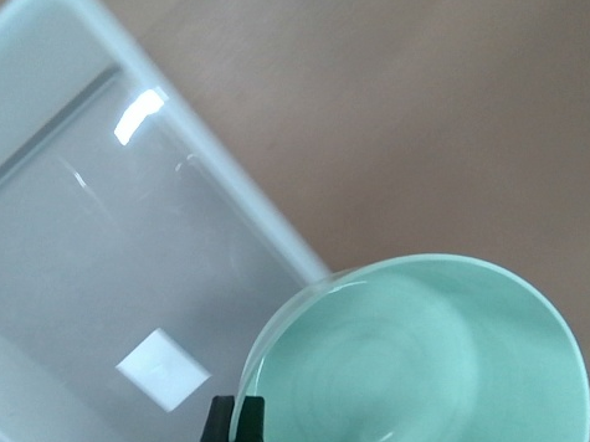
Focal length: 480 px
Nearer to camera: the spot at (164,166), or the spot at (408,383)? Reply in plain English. Should be the spot at (408,383).
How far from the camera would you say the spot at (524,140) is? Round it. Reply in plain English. Roughly 29 centimetres from the viewpoint.
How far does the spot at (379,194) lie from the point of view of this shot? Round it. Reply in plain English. Roughly 29 centimetres.
